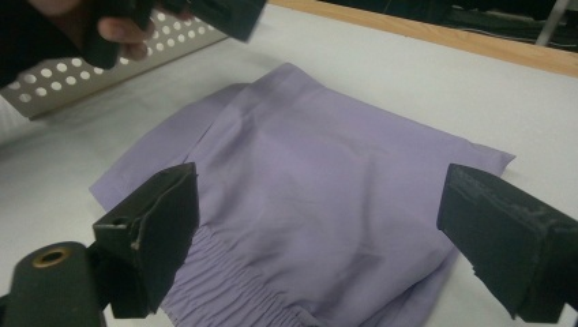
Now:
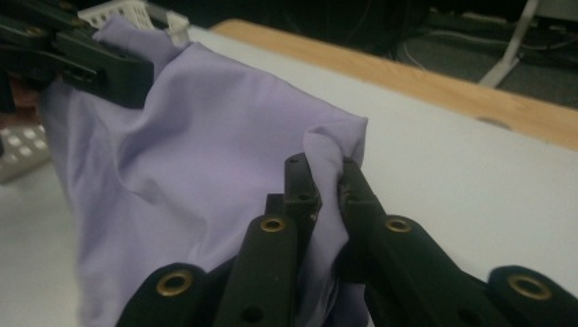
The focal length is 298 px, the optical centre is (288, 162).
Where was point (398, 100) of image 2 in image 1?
[445, 51]
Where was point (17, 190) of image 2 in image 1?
[45, 124]
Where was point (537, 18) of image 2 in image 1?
[568, 14]
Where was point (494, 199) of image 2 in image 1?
[566, 138]
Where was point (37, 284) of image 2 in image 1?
[66, 205]
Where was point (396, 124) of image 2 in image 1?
[445, 72]
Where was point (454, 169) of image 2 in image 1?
[516, 111]
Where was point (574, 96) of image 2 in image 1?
out of view
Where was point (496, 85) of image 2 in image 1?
hidden
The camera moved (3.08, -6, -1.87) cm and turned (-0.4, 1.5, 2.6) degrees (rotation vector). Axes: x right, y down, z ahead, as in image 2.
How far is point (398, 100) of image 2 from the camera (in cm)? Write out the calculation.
Same point in image 1: (445, 51)
Lens distortion: small
Corrected for the turn = (445, 51) rotated by (0.4, -1.5, -2.6) degrees = (430, 43)
Parallax in y = 43 - 100 = -57 px
Pixels from centre = 43 - 162 = -119 px
Depth = (focal length * move down - pixels from centre * move ahead) / parallax = (298 * (-6) - (-119) * (-1.87)) / (-57) = (-1788 - 222.53) / (-57) = -2010.53 / (-57) = 35.3 cm
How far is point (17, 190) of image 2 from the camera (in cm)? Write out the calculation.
Same point in image 1: (45, 124)
Lens distortion: small
Corrected for the turn = (45, 124) rotated by (0.4, -1.5, -2.6) degrees = (30, 133)
Parallax in y = 133 - 190 = -57 px
Pixels from centre = 133 - 162 = -29 px
Depth = (focal length * move down - pixels from centre * move ahead) / parallax = (298 * (-6) - (-29) * (-1.87)) / (-57) = (-1788 - 54.23) / (-57) = -1842.23 / (-57) = 32.3 cm
